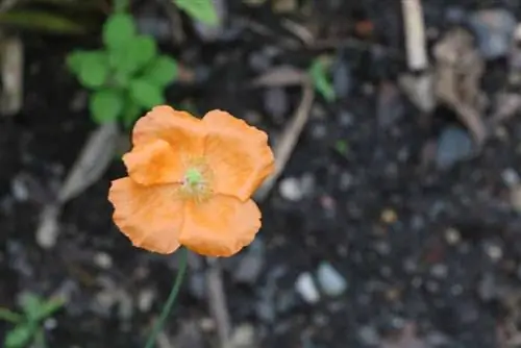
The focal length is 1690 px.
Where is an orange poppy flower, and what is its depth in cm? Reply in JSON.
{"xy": [192, 183], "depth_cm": 51.4}
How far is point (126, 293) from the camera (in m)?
0.672
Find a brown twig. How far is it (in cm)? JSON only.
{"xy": [289, 138], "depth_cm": 68.9}
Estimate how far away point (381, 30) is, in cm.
70.0
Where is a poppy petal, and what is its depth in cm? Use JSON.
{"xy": [237, 154], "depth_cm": 51.9}
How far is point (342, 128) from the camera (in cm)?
69.4
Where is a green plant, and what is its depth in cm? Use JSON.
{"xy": [123, 72], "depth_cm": 64.1}
